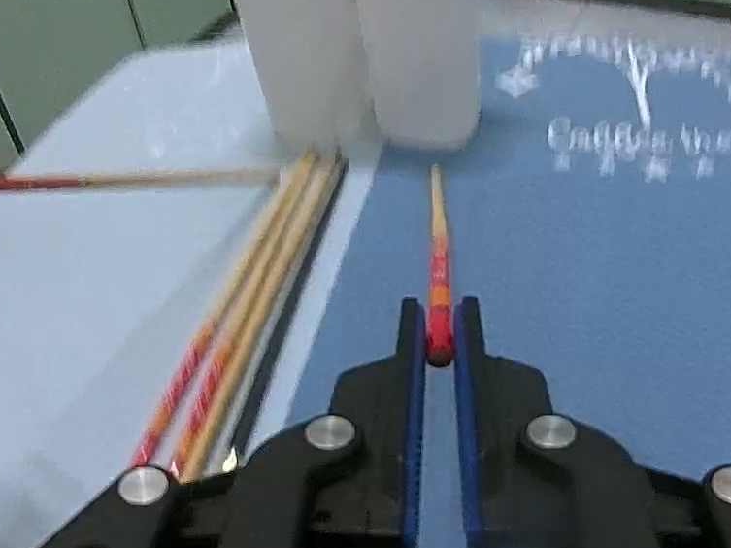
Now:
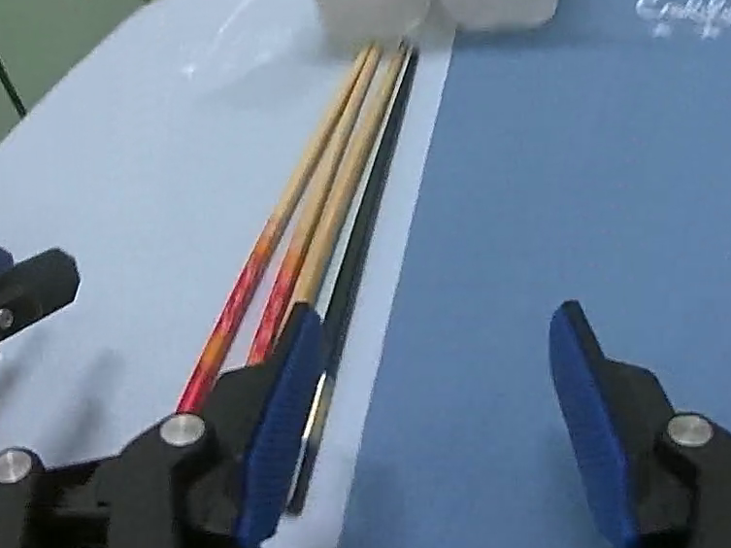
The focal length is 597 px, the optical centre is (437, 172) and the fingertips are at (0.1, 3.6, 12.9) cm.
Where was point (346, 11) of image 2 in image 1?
[291, 115]
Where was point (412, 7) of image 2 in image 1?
[350, 113]
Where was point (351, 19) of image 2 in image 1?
[297, 121]
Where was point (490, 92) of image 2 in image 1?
[404, 215]
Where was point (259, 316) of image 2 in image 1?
[194, 400]
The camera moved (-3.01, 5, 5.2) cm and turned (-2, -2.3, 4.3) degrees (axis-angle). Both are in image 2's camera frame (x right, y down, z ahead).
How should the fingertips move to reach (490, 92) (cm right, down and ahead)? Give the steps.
Same point in image 1: (404, 215)
Lens distortion: small
With the camera's turn undone = (404, 215) rotated by (2, 2.3, -4.3) degrees = (431, 196)
Parallax in y = 196 - 92 = 104 px
Pixels from centre = 196 - 172 = 24 px
Depth = (focal length * move down - pixels from centre * move ahead) / parallax = (597 * 5 - 24 * 5.2) / 104 = (2985 - 124.8) / 104 = 2860.2 / 104 = 27.5 cm
Right of the camera = (x - centre x) * depth / focal length = (490 - 437) * 27.5 / 597 = 2.4 cm
Down from the camera = (y - centre y) * depth / focal length = (92 - 172) * 27.5 / 597 = -3.7 cm
From the fingertips = (right, down, depth) - fingertips = (2.4, -3.7, 27.5) - (0.1, 3.6, 12.9) = (2.3, -7.3, 14.6) cm
Would closing now pinch that exact spot? no
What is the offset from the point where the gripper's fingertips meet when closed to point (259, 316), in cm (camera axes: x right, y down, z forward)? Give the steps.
Same point in image 1: (194, 400)
Lens distortion: too large to triangulate
Estimated depth: about 18.9 cm
Right of the camera: about -5.9 cm
Down from the camera: about 4.8 cm
From the fingertips = (right, down, depth) - fingertips = (-5.9, 4.8, 18.9) - (0.1, 3.6, 12.9) = (-6.0, 1.2, 6.0) cm
Would closing now pinch that exact spot? no
